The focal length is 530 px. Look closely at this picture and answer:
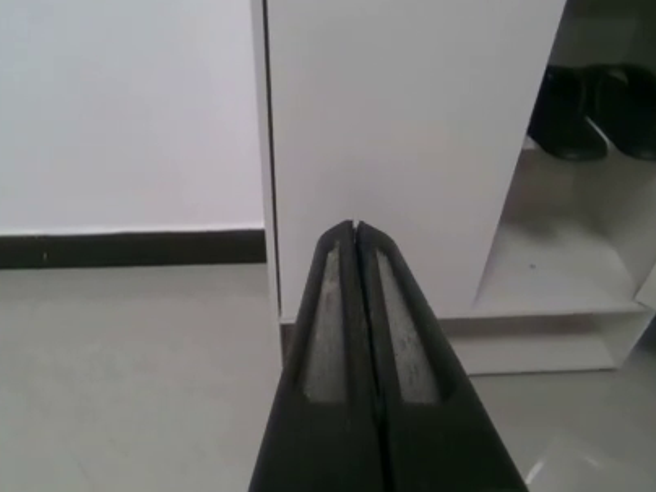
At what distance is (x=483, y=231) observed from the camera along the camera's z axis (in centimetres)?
50.9

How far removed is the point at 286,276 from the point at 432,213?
0.153 meters

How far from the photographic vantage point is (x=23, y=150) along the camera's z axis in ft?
2.161

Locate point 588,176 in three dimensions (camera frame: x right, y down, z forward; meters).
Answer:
(0.350, -0.094, 0.725)

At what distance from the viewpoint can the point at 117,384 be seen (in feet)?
2.101

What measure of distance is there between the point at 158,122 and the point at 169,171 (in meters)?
0.069

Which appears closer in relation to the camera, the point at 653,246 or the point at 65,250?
the point at 653,246

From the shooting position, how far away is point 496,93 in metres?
0.421

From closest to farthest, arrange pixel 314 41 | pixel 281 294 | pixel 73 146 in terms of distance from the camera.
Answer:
pixel 314 41
pixel 281 294
pixel 73 146

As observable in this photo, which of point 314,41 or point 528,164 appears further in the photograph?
point 528,164

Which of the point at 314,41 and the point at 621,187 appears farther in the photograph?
the point at 621,187

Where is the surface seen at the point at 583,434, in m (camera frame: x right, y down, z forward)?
(0.302, 0.223, 0.624)

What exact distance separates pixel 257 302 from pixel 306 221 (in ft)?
0.956

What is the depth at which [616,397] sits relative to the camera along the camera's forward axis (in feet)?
2.174

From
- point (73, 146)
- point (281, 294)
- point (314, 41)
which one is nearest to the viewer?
point (314, 41)

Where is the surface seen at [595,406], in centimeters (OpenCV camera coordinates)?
(32.8, 19.8, 65.2)

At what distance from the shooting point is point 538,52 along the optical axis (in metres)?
0.403

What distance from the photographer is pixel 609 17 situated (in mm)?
611

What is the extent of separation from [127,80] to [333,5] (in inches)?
13.78

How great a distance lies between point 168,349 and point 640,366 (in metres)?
0.622

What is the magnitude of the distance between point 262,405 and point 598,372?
1.436 ft

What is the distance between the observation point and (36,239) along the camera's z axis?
732 millimetres

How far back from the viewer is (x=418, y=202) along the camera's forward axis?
480mm
